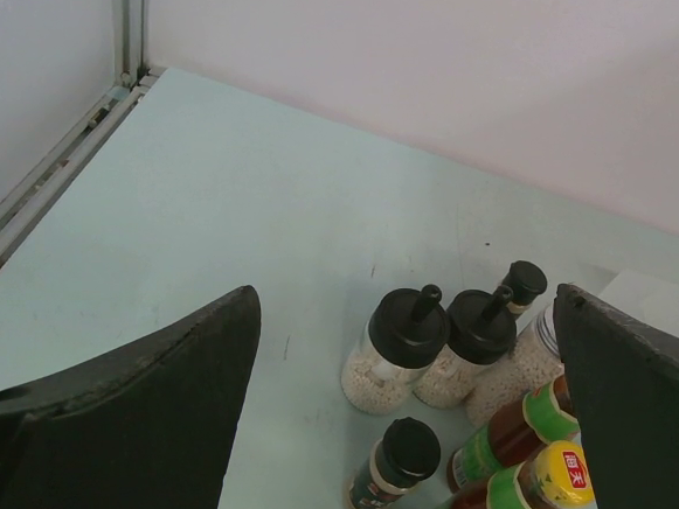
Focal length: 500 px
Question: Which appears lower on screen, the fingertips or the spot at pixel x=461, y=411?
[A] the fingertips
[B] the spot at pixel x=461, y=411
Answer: [B] the spot at pixel x=461, y=411

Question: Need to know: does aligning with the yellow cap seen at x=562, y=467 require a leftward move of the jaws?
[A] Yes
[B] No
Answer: [B] No

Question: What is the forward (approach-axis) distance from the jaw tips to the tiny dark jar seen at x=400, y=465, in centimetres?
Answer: 0.8 centimetres.

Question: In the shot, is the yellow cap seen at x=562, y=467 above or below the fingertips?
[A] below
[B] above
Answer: [A] below

